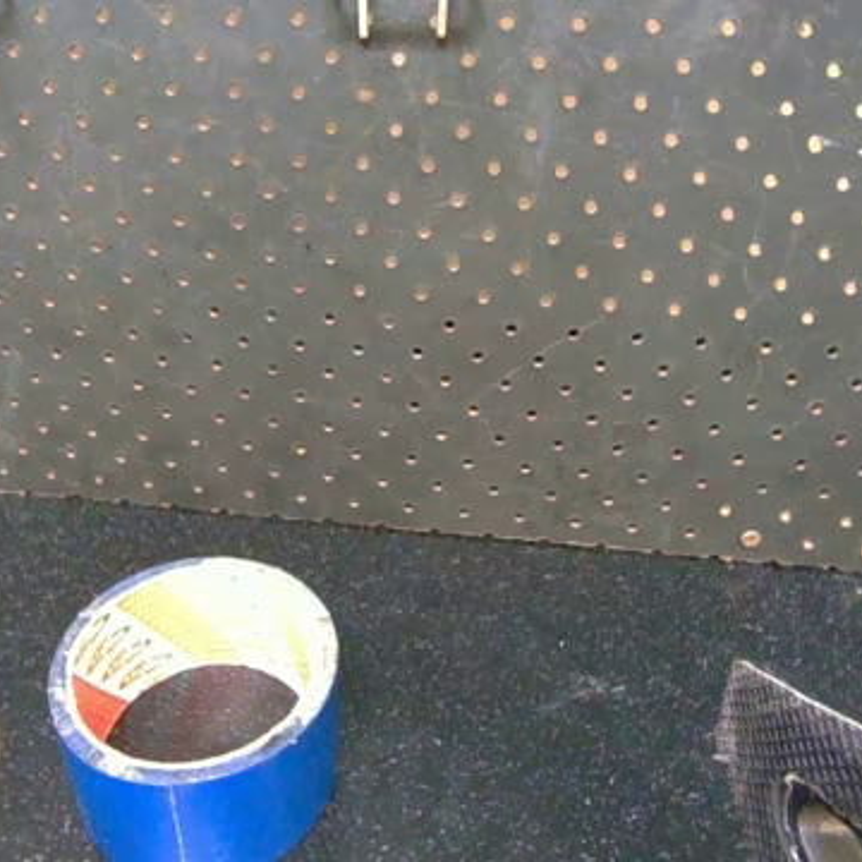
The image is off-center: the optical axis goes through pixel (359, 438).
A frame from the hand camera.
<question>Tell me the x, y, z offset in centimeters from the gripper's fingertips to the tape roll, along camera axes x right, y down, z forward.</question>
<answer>(-6.0, 6.6, 18.7)</answer>
